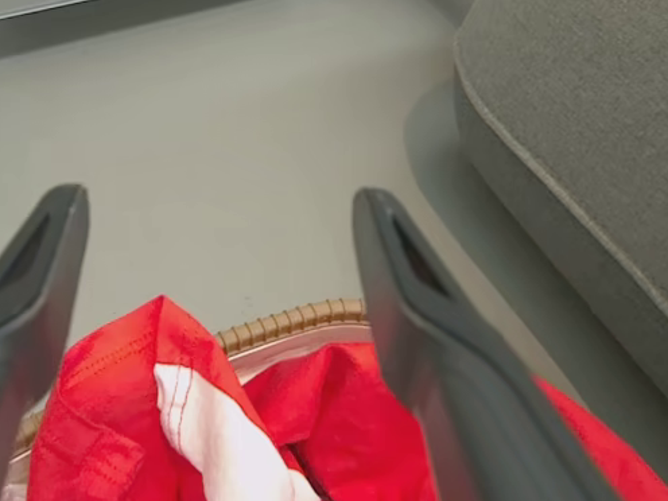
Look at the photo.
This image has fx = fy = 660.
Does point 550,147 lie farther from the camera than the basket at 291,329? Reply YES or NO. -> YES.
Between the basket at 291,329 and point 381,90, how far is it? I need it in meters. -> Around 0.372 m.
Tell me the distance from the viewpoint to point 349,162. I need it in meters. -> Around 0.562 m.
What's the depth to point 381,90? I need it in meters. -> Around 0.620 m.
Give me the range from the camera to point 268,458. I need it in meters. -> Around 0.260 m.
